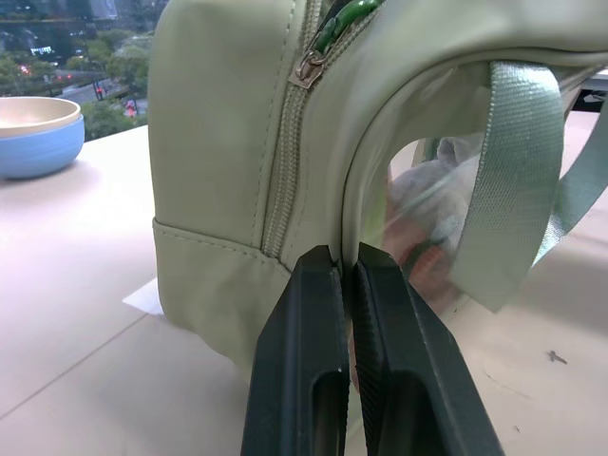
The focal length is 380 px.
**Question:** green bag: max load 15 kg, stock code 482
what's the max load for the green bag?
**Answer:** The green bag's max load is 15 kg.

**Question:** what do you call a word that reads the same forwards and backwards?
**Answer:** a palindrome

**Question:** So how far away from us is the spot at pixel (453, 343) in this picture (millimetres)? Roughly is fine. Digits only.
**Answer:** 65

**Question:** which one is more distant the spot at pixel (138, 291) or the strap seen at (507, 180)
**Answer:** spot at pixel (138, 291)

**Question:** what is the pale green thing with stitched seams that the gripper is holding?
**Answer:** a bag

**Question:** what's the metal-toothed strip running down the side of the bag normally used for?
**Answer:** opening and closing the bag

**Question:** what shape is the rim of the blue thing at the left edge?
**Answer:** Its rim is round.

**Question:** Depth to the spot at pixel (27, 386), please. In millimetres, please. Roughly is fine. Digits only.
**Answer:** 194

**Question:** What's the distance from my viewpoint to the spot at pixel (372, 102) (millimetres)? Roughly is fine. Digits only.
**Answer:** 80

